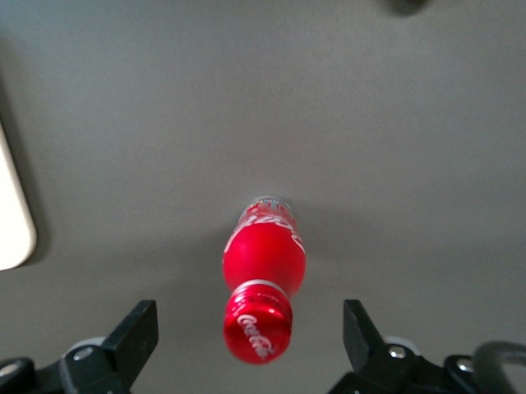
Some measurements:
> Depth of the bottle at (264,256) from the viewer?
I'd say 17.8 centimetres.
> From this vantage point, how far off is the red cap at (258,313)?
Its depth is about 13.5 centimetres.
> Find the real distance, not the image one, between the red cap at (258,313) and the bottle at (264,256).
About 4.6 centimetres.
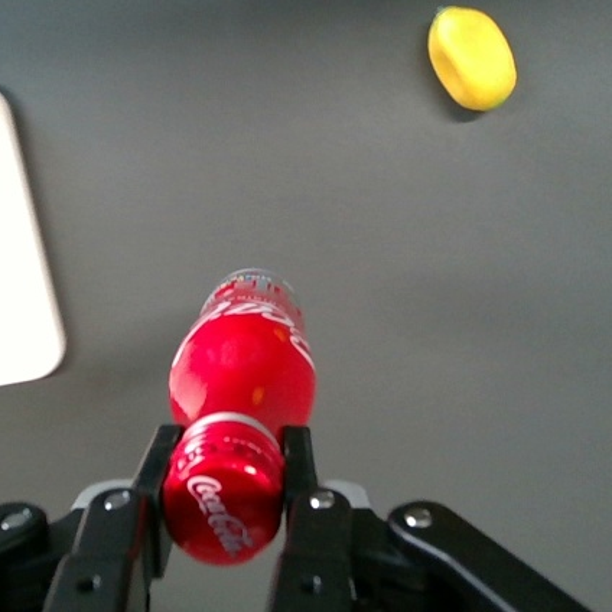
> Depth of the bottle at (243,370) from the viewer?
I'd say 16.1 centimetres.
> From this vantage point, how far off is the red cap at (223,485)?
Its depth is about 11.8 centimetres.
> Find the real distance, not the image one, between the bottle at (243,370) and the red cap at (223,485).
About 4.6 centimetres.
